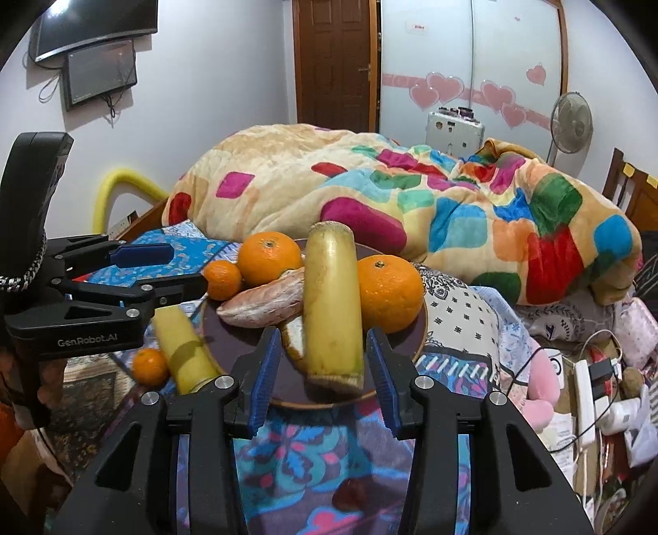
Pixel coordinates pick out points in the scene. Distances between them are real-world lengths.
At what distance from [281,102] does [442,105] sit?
1.62m

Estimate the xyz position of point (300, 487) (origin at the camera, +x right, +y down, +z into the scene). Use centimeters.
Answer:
(-1.3, 13.3, 11.7)

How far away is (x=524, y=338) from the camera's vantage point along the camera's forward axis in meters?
0.31

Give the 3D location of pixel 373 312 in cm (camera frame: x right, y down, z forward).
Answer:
(3.7, 2.8, 17.7)

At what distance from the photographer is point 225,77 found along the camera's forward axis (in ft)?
4.53

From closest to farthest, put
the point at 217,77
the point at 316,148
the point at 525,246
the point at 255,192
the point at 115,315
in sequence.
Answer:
the point at 115,315, the point at 525,246, the point at 255,192, the point at 316,148, the point at 217,77

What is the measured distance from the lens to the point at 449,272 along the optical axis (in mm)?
405

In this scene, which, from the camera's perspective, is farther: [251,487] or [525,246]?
[525,246]

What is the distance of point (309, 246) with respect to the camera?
0.18 m

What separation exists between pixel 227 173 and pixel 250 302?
0.53 meters

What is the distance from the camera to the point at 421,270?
26.5 cm

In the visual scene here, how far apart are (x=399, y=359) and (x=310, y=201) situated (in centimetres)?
39.9

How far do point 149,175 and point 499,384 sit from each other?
1606 millimetres

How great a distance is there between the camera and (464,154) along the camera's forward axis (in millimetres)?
1260

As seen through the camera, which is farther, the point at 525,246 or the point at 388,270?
the point at 525,246

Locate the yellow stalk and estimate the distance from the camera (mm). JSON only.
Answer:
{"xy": [332, 304], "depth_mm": 150}

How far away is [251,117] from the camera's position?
1847mm

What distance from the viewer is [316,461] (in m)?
0.13
